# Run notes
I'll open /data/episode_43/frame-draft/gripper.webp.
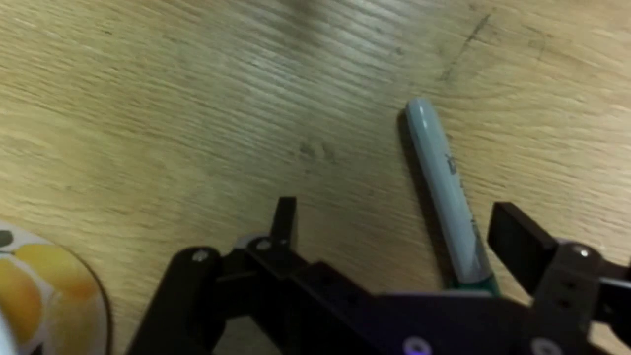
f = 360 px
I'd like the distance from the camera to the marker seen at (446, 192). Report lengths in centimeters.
Looks like 16.5 cm.
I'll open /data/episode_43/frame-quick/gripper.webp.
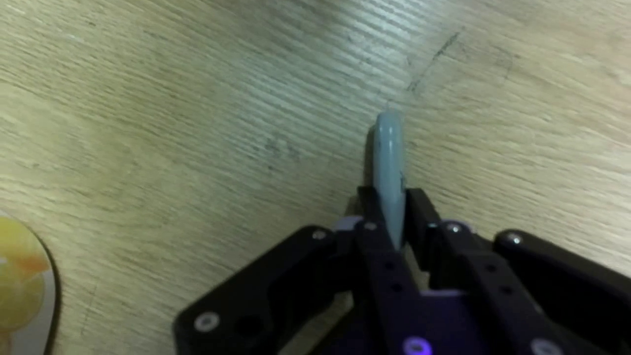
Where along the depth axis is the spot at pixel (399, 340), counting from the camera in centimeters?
The spot at pixel (399, 340) sits about 7.0 cm away.
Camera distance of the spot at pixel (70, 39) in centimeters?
Somewhere near 17.9 cm.
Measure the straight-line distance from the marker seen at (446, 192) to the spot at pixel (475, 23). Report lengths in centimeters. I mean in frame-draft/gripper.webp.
9.2 cm or so.
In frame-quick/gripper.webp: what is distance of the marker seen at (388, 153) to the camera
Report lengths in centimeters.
Approximately 16.8 cm.
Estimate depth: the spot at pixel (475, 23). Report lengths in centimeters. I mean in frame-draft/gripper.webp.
18.7 cm from the camera.
